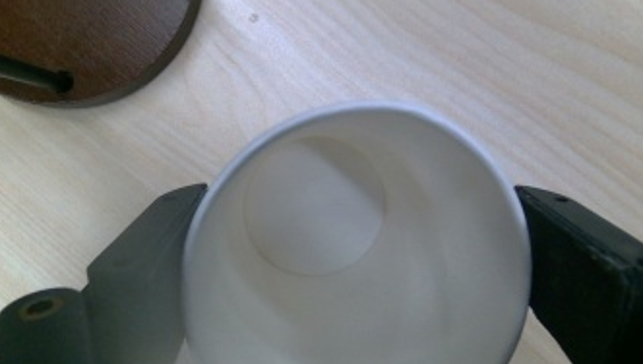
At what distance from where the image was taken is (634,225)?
0.164 m

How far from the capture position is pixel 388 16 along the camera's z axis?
0.166m

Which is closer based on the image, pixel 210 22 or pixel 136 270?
pixel 136 270

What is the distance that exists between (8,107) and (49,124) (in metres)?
0.018

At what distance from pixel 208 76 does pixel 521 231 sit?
130mm

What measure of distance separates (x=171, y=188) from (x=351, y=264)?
0.077 m

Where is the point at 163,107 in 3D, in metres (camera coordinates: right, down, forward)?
(-0.063, -0.030, 0.167)

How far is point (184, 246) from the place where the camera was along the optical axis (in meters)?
0.077

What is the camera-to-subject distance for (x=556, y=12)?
0.539 ft

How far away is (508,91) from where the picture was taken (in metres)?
0.165

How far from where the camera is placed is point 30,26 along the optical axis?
0.157 meters

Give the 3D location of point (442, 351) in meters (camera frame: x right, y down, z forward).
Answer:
(0.026, 0.037, 0.092)

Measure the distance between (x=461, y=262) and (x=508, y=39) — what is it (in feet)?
0.357

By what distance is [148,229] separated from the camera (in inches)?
3.00

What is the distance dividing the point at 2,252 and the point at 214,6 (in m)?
0.130

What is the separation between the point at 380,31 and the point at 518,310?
0.119 m

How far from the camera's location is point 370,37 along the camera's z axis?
0.544 feet

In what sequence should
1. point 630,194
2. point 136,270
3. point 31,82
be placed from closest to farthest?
point 136,270 → point 31,82 → point 630,194

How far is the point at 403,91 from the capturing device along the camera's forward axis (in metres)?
0.166

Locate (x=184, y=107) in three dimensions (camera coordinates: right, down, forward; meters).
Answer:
(-0.054, -0.030, 0.167)

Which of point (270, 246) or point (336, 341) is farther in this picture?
point (270, 246)

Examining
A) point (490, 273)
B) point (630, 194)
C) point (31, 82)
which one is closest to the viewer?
point (490, 273)
